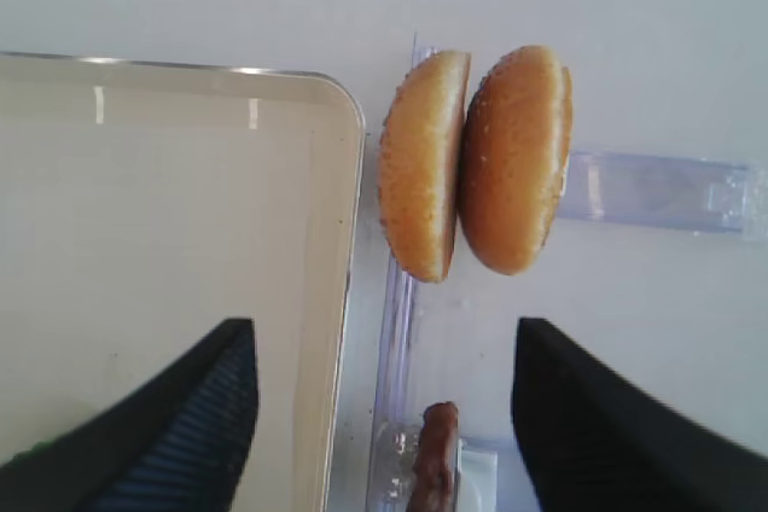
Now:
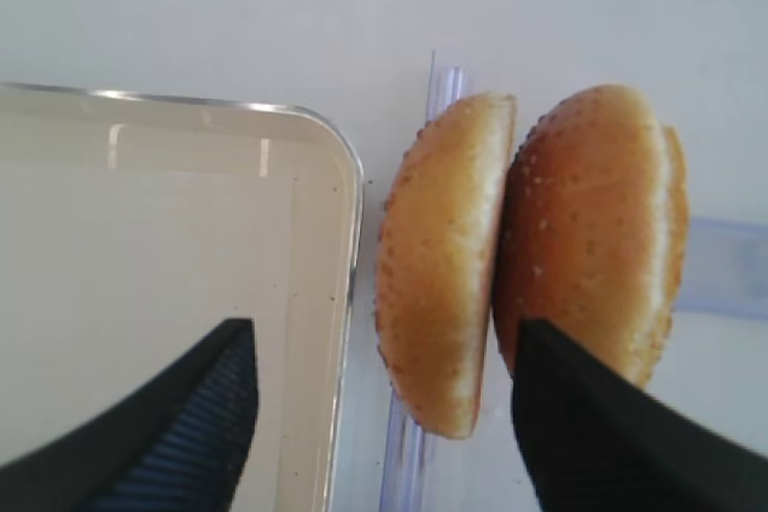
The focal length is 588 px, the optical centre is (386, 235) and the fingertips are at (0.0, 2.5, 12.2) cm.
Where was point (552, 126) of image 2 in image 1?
[494, 70]
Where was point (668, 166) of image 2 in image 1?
[561, 87]
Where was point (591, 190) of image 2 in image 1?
[514, 102]
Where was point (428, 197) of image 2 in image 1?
[413, 105]
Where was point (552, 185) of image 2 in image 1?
[492, 104]
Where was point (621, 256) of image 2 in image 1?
[532, 140]
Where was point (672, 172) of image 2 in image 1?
[563, 90]
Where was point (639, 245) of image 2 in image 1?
[543, 132]
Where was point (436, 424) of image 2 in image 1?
[418, 260]
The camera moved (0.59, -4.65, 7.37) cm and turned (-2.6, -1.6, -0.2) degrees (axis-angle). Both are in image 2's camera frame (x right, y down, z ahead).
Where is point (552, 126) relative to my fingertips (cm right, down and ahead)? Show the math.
Same point in image 1: (494, 70)
Lens distortion: small
Corrected for the turn = (494, 70) rotated by (2.6, 1.6, 0.2) degrees = (513, 40)
Disparity in y = 40 - 126 = -86 px
Pixels from centre = 40 - 235 = -195 px
Depth = (focal length * move down - pixels from centre * move ahead) / disparity = (588 * (-4.65) - (-195) * 7.37) / (-86) = (-2734.2 - (-1437.15)) / (-86) = -1297.05 / (-86) = 15.1 cm
Right of the camera = (x - centre x) * depth / focal length = (552 - 386) * 15.1 / 588 = 4.3 cm
Down from the camera = (y - centre y) * depth / focal length = (126 - 235) * 15.1 / 588 = -2.8 cm
From the fingertips = (right, down, depth) - fingertips = (4.3, -2.8, 15.1) - (0.0, 2.5, 12.2) = (4.3, -5.3, 2.9) cm
Would the fingertips close on that exact spot? no
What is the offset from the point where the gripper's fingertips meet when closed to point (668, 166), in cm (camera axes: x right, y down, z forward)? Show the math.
Same point in image 1: (561, 87)
Lens distortion: small
Corrected for the turn = (561, 87) rotated by (2.6, 1.6, 0.2) degrees = (582, 57)
Disparity in y = 57 - 166 = -109 px
Pixels from centre = 57 - 235 = -178 px
Depth = (focal length * move down - pixels from centre * move ahead) / disparity = (588 * (-4.65) - (-178) * 7.37) / (-109) = (-2734.2 - (-1311.86)) / (-109) = -1422.34 / (-109) = 13.0 cm
Right of the camera = (x - centre x) * depth / focal length = (668 - 386) * 13.0 / 588 = 6.2 cm
Down from the camera = (y - centre y) * depth / focal length = (166 - 235) * 13.0 / 588 = -1.5 cm
From the fingertips = (right, down, depth) - fingertips = (6.2, -1.5, 13.0) - (0.0, 2.5, 12.2) = (6.2, -4.0, 0.8) cm
Would the fingertips close on that exact spot? no
